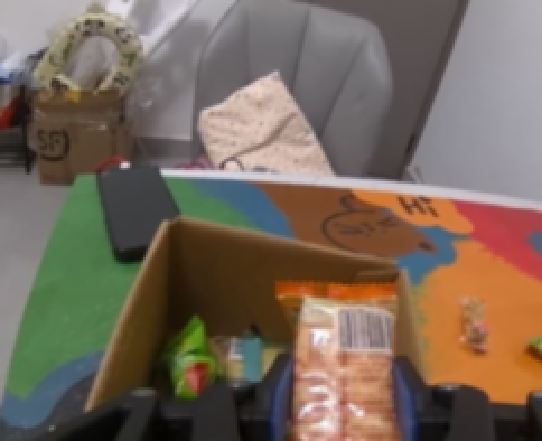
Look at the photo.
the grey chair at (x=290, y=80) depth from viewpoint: 106.9 centimetres.
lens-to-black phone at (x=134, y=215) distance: 42.0 centimetres.
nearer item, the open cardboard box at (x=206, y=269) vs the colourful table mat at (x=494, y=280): The open cardboard box.
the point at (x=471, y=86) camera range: 170.3 centimetres.
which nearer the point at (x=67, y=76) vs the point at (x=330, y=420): The point at (x=330, y=420).
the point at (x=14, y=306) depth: 119.5 centimetres.
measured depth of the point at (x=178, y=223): 26.9 centimetres.
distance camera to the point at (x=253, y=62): 102.9 centimetres.
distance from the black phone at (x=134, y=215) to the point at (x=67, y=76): 138.4 centimetres.
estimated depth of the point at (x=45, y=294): 33.2 centimetres.
